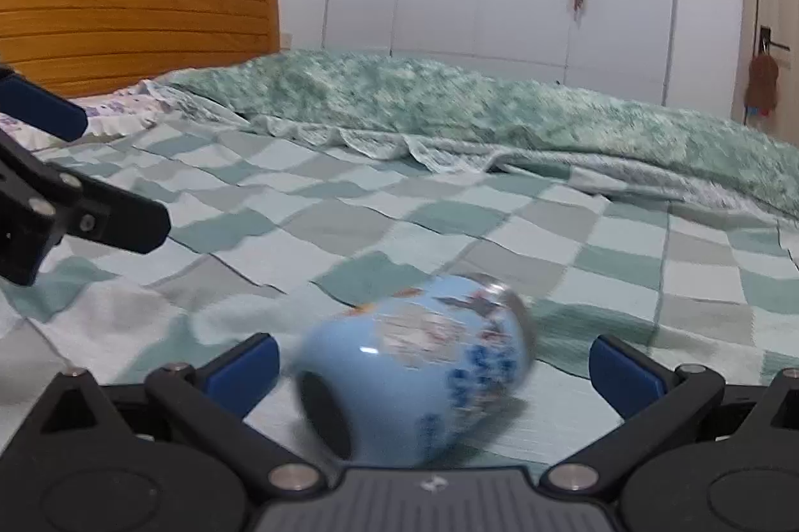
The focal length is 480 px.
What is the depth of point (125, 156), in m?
0.760
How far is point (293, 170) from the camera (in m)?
0.761
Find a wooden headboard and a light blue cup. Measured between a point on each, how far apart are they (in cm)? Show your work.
Wooden headboard: pixel (84, 19), depth ~ 110.2 cm
Light blue cup: pixel (401, 373), depth ~ 19.2 cm
Difference across the image ~ 132.4 cm
Depth difference = 110.2 - 19.2 = 91.0 cm
Straight-line distance = sqrt(difference across the image**2 + depth difference**2) = sqrt(132.4**2 + 91.0**2) = 160.7 cm
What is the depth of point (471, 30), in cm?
207.1
